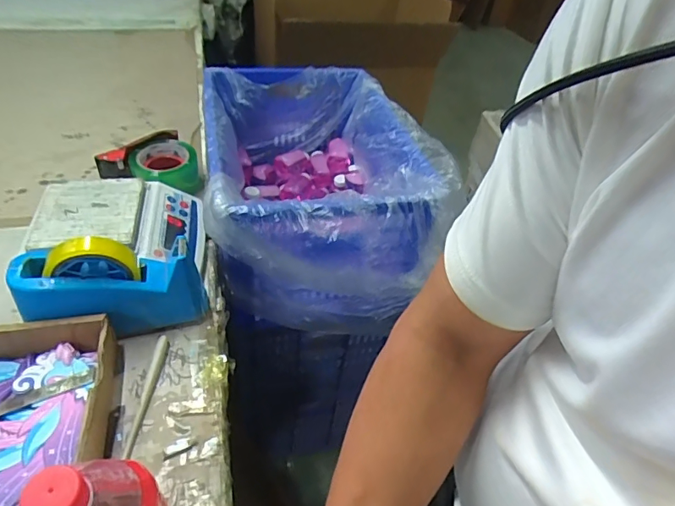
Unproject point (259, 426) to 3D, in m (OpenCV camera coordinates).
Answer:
(-0.177, 0.390, 1.066)

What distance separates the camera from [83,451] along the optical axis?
436mm

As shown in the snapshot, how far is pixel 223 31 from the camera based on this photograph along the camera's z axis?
6.666 feet

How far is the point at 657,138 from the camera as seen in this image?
0.581ft

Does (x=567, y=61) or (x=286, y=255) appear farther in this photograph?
(x=286, y=255)

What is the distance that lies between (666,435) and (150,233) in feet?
1.965

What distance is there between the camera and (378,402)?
32.0 centimetres

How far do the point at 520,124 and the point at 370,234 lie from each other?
44.8 cm

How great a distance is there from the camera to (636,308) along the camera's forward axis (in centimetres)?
19.7

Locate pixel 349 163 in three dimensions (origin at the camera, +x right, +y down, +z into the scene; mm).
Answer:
(28, -203, 1075)

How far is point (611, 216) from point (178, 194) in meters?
0.652

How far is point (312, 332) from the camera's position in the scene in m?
0.882

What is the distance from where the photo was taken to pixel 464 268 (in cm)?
27.9

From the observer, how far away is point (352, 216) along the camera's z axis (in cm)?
65.9

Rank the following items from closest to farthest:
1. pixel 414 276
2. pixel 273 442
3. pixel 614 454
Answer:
1. pixel 614 454
2. pixel 414 276
3. pixel 273 442

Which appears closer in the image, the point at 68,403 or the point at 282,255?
the point at 68,403

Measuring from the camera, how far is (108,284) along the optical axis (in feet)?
1.757

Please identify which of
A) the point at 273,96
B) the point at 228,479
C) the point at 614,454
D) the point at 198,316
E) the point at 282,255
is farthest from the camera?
the point at 273,96

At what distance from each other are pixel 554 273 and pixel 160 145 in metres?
0.719

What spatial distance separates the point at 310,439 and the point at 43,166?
0.842m

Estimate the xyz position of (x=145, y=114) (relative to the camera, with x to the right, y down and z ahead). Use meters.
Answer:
(-0.403, -0.290, 0.990)

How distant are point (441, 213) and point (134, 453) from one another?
1.659ft

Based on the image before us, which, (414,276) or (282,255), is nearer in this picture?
(282,255)
